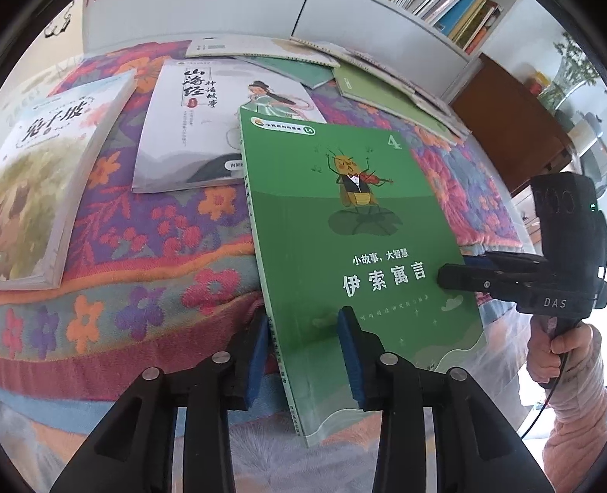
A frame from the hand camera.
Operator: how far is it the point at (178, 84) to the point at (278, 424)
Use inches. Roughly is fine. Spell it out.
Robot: twelve inches
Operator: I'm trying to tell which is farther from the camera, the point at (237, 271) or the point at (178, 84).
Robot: the point at (178, 84)
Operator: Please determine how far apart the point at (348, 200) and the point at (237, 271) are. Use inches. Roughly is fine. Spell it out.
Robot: four inches
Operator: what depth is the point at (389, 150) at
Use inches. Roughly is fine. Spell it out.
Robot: eight inches
